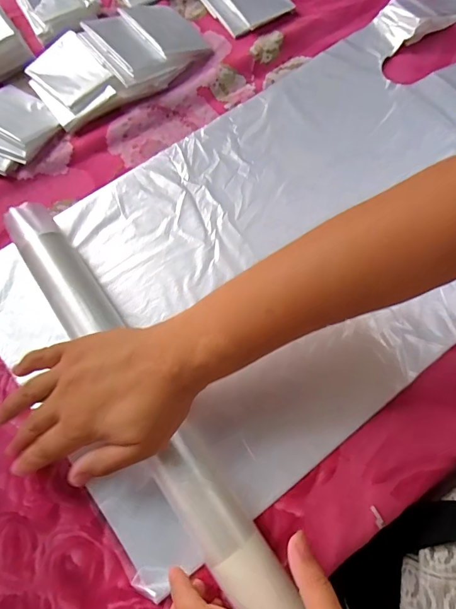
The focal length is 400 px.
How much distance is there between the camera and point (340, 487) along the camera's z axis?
0.296 m

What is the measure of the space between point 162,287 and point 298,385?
0.141 m

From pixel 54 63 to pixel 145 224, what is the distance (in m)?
0.194

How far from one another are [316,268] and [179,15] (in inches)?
15.13

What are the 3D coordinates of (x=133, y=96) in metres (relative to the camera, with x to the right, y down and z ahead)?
(-0.093, -0.205, 0.391)

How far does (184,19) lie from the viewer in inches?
17.33

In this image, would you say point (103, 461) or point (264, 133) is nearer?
point (103, 461)

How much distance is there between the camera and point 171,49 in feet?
1.306

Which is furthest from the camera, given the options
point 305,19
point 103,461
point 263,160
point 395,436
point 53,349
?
point 305,19

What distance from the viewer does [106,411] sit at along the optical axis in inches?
9.43

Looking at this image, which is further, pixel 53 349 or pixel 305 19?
pixel 305 19

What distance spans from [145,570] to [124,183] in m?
0.315

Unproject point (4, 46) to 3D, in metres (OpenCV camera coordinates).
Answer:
(-0.223, -0.257, 0.396)

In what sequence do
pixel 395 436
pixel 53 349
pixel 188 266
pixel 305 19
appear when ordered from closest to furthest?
pixel 53 349
pixel 395 436
pixel 188 266
pixel 305 19

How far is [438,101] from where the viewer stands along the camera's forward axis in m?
0.401

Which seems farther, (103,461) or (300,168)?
(300,168)

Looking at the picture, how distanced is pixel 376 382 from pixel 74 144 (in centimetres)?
35.1

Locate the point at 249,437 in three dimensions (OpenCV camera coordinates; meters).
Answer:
(0.016, 0.102, 0.307)

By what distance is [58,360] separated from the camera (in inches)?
10.50

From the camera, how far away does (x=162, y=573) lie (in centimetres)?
27.0

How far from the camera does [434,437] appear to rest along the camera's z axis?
1.005 feet

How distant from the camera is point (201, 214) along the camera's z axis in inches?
14.42

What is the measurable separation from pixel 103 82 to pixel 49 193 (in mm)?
121
